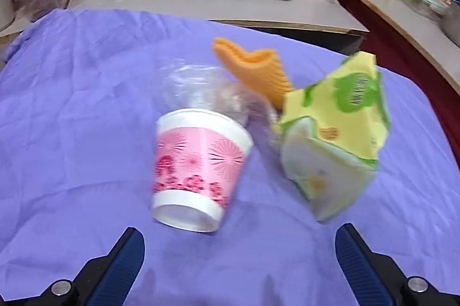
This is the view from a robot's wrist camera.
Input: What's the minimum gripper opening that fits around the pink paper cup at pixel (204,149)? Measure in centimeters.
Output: roughly 6.5 centimeters
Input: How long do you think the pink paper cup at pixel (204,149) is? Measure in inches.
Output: roughly 3.8 inches
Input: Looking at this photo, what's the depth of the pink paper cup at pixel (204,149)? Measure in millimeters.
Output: roughly 209 millimeters
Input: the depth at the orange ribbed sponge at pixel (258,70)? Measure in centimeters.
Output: roughly 20.0 centimeters
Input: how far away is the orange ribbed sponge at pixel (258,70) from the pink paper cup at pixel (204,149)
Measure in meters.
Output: roughly 0.070 meters
